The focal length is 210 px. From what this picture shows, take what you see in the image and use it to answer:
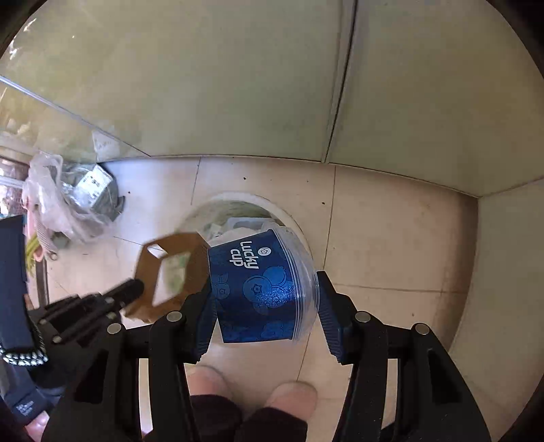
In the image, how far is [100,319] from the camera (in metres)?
0.131

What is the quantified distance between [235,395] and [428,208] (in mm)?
566

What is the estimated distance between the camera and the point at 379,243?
32.1 centimetres

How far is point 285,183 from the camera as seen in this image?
1.169 ft

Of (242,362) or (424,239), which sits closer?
(424,239)

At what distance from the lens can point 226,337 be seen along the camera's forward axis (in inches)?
3.88

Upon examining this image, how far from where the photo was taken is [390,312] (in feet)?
1.011

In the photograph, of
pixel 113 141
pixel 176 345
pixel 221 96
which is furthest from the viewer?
pixel 113 141

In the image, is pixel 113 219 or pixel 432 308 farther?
pixel 113 219

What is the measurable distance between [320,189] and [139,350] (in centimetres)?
33.6

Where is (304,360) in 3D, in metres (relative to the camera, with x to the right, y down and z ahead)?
(0.075, 0.264, 0.344)

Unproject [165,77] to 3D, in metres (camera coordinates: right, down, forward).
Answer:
(-0.084, -0.123, 0.129)

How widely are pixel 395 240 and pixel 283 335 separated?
30.4 cm

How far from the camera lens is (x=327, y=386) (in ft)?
1.085

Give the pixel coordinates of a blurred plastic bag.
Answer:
[58,204]

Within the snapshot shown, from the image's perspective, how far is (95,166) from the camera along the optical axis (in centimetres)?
40.5

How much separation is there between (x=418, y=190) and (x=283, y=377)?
1.479 feet

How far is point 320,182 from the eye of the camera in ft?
1.128
